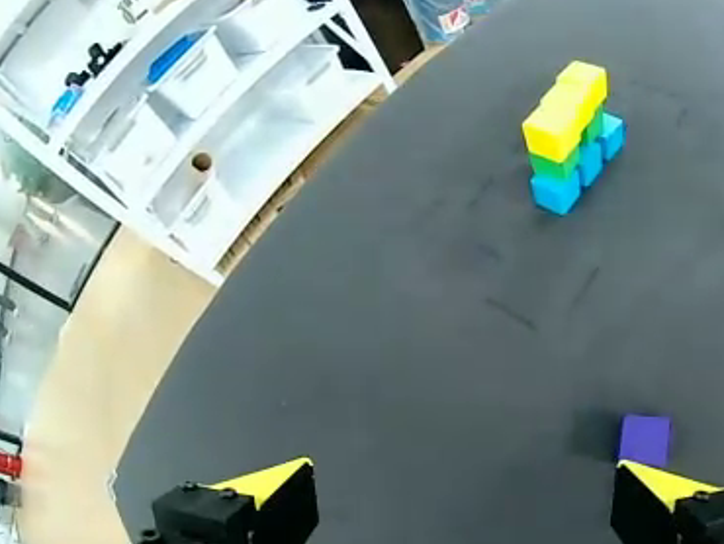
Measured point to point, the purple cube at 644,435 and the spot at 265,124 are 195.0 cm apart.
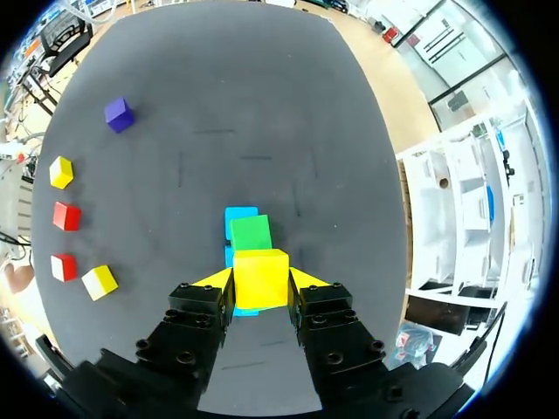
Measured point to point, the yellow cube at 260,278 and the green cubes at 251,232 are 4.7 cm apart.
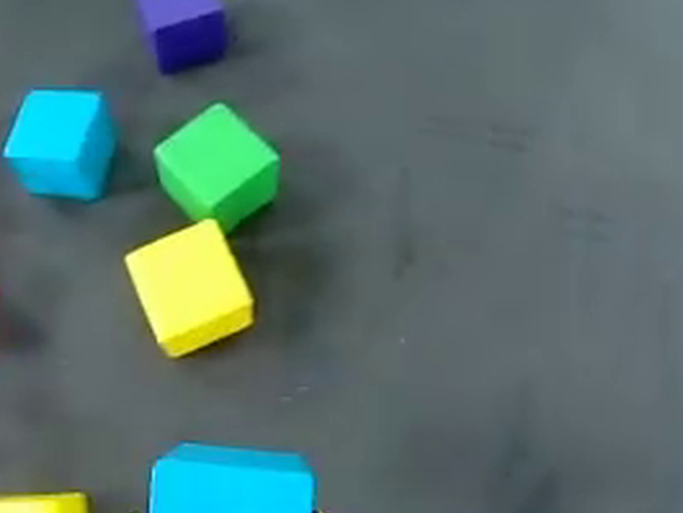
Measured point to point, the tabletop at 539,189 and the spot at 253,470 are 18.0 cm apart.
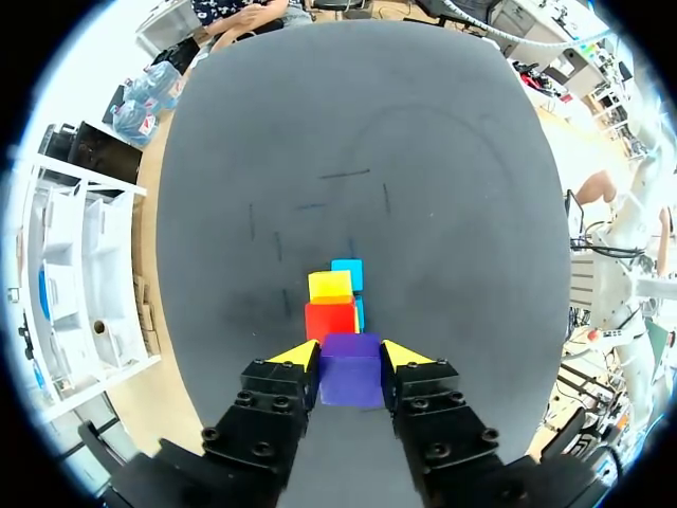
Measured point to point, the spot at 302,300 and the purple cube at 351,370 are 16.6 cm apart.
